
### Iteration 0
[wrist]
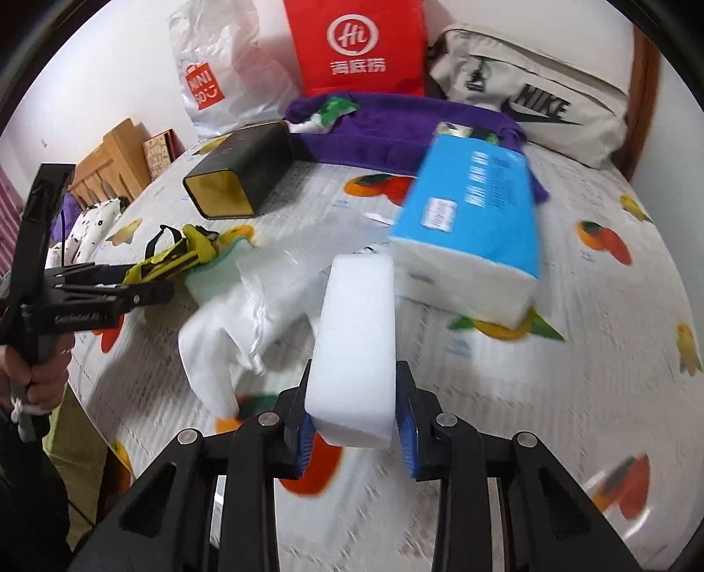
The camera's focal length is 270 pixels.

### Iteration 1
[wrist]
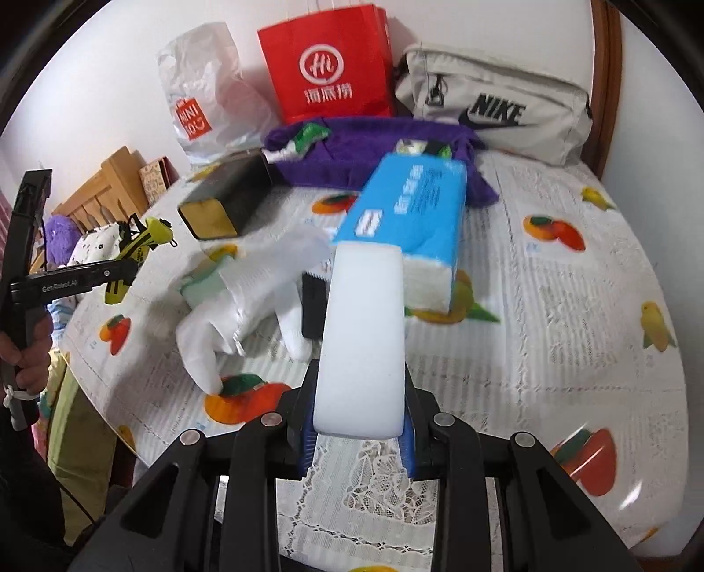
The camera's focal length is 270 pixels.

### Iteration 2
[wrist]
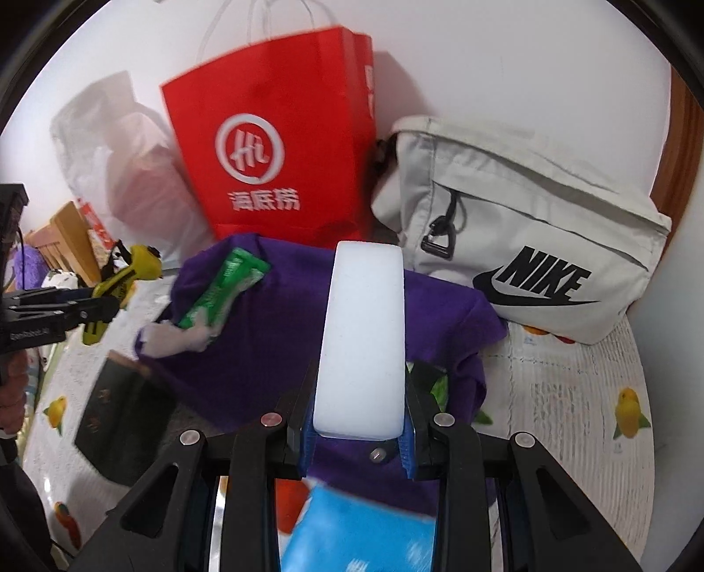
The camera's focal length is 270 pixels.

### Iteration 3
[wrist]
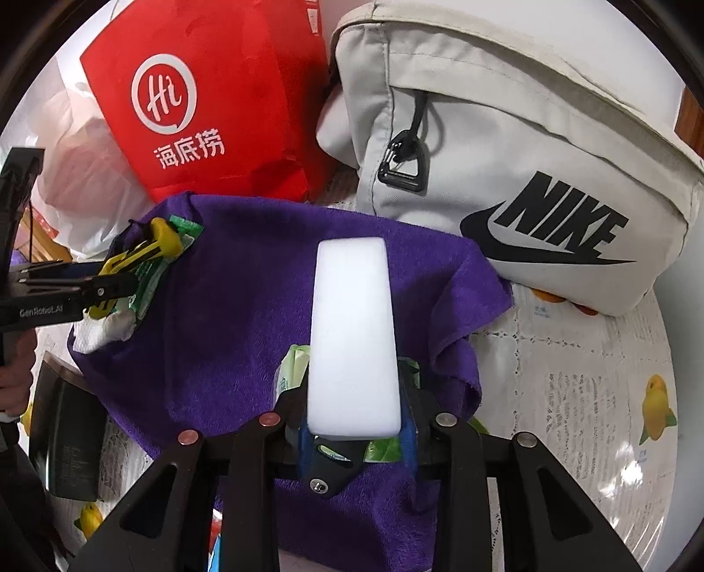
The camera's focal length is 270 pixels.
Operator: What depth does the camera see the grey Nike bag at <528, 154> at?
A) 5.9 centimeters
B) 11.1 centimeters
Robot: B
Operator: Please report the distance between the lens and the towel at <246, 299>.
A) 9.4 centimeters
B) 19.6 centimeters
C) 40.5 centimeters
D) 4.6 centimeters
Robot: B
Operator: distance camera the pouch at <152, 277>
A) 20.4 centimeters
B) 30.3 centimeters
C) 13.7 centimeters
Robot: A
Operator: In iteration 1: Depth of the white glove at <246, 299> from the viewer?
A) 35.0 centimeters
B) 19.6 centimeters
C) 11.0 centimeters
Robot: B
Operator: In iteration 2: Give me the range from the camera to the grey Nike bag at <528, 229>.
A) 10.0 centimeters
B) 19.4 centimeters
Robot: B
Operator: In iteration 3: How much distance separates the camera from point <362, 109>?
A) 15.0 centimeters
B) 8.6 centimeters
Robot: A
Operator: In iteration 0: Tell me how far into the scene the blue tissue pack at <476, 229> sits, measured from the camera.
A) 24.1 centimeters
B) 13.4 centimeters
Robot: B
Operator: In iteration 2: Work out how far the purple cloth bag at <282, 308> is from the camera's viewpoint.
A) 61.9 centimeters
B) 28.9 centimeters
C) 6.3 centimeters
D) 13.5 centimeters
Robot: B
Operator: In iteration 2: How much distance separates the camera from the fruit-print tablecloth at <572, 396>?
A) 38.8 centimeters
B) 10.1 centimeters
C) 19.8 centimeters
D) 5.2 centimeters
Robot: C
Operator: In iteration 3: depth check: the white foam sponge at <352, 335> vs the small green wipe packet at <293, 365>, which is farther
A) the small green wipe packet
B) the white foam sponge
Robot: A
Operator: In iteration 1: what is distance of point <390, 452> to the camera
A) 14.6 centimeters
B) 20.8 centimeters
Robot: A
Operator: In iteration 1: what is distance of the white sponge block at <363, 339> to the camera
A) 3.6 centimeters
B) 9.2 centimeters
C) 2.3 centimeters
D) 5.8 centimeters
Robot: B
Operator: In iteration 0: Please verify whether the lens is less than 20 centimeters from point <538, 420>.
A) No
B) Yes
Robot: B
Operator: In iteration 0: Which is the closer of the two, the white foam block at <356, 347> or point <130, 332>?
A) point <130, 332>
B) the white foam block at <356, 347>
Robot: B
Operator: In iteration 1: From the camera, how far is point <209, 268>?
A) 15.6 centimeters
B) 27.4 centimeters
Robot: B
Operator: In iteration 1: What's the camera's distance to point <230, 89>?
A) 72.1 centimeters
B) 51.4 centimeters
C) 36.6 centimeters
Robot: C
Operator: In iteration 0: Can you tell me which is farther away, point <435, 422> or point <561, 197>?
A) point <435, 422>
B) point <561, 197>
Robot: B
